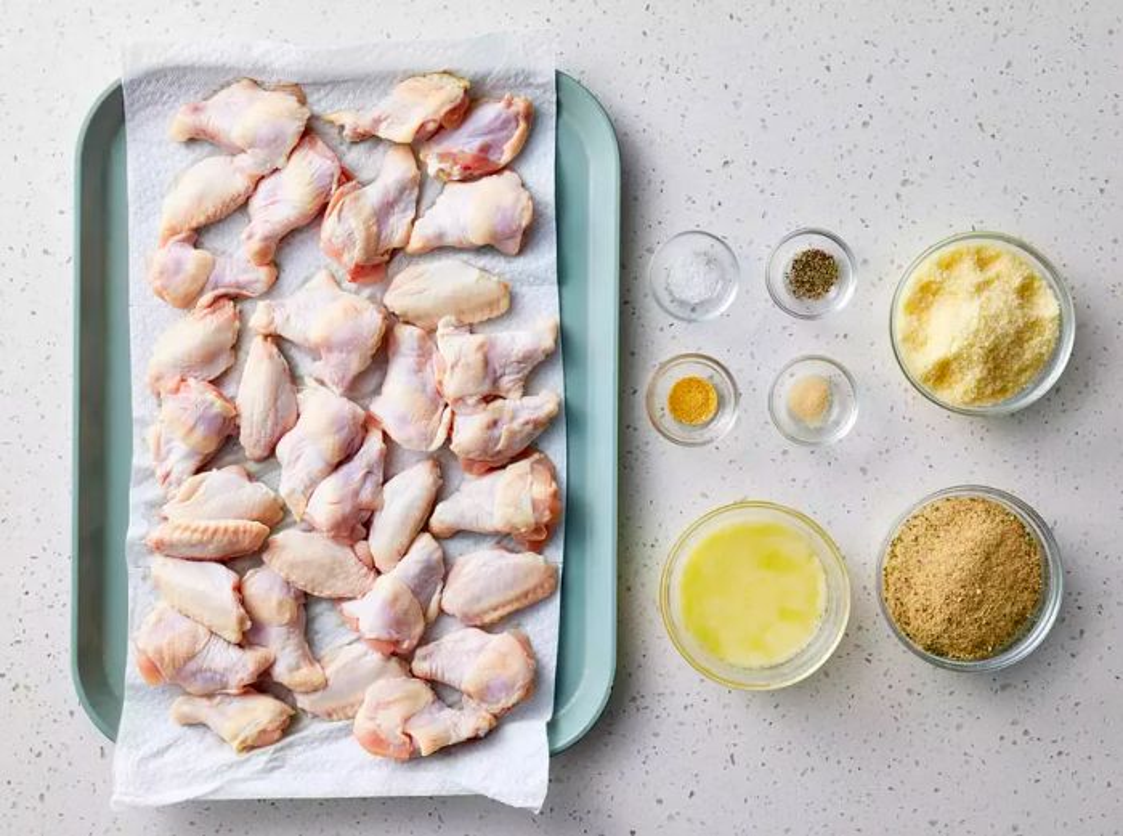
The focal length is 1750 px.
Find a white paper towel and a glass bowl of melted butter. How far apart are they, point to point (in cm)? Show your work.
White paper towel: at (530, 273), depth ≈ 112.0 cm
Glass bowl of melted butter: at (754, 596), depth ≈ 111.9 cm
Offset in the image plane ≈ 25.1 cm
Depth offset = 112.0 − 111.9 = 0.1 cm
Straight-line distance = √(offset in the image plane² + depth offset²) = √(25.1² + 0.1²) = 25.1 cm
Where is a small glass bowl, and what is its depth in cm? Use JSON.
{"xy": [825, 626], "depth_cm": 111.4}
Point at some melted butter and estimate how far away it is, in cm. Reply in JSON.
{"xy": [753, 594], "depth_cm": 111.9}
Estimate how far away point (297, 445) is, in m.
1.104
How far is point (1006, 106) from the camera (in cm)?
113.6
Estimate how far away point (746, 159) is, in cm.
112.9
